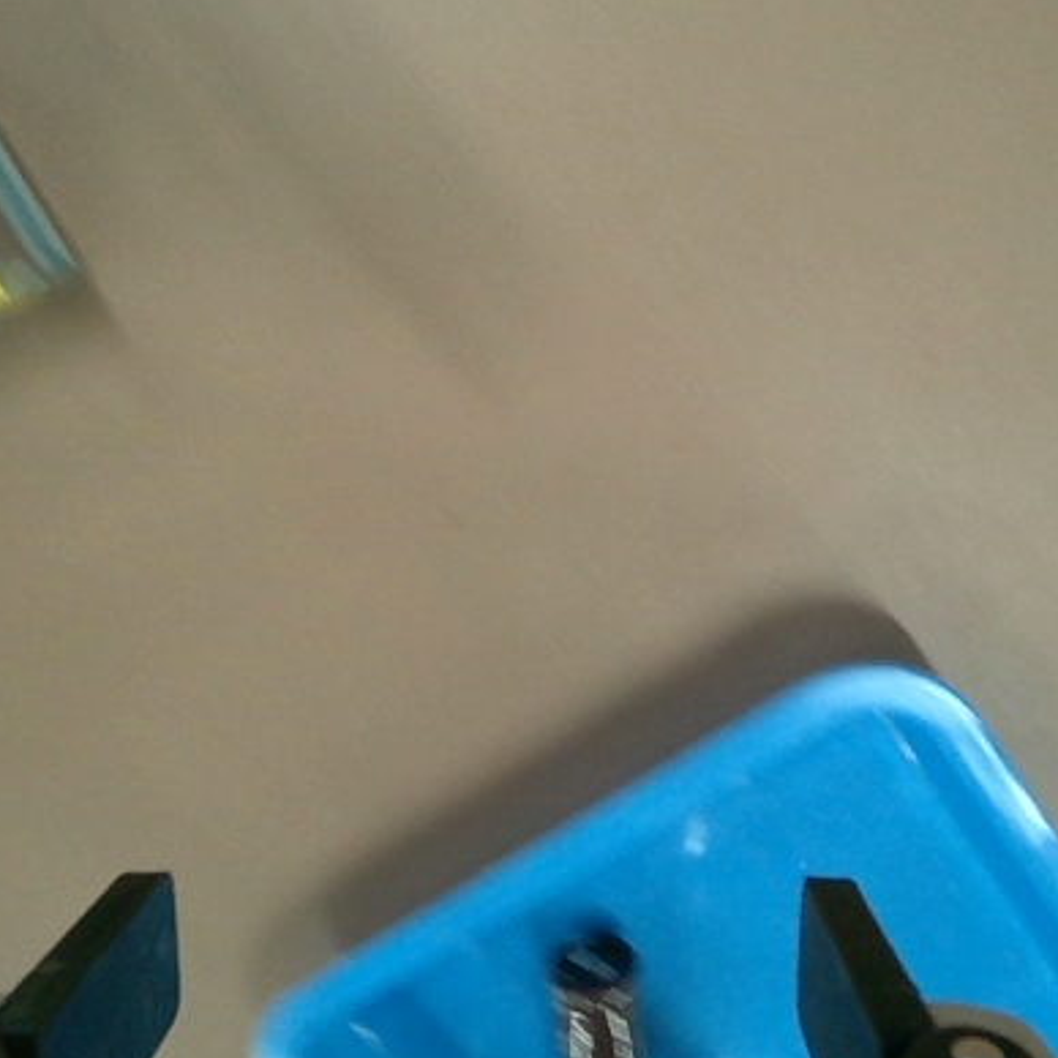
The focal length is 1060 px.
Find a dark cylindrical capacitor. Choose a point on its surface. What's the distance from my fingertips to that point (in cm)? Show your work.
Where the fingertips would meet: at (487, 934), depth ≈ 16.4 cm
Dark cylindrical capacitor: at (590, 972), depth ≈ 34.3 cm
Forward = object depth - fingertip depth = 34.3 - 16.4 = 17.9 cm
Right of the fingertips ≈ 2.2 cm
Down from the fingertips ≈ 8.0 cm
Straight-line distance = √(forward² + right² + down²) = √(17.9² + 2.2² + 8.0²) = 19.7 cm
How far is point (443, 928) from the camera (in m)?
0.32
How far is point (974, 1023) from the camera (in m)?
0.11
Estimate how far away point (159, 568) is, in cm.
32.7
